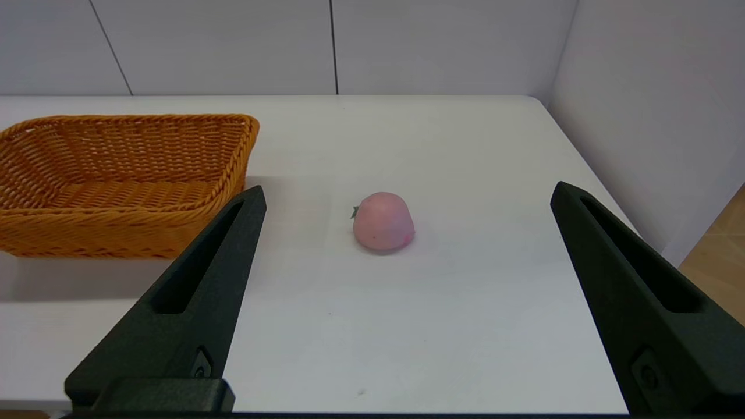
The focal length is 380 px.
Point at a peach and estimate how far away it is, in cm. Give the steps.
Position in the image: (383, 221)
Endpoints: (370, 195), (393, 252)
Size in the image = √((393 − 370)² + (252 − 195)²) = 61 px
True size ≈ 6.2 cm
Depth = focal length × true size / size in the image = 380 × 6.2 / 61 = 38.6 cm
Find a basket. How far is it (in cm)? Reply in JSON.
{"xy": [123, 175], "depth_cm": 47.8}
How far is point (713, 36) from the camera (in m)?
0.36
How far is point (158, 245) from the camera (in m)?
0.35
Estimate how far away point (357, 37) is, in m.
0.64
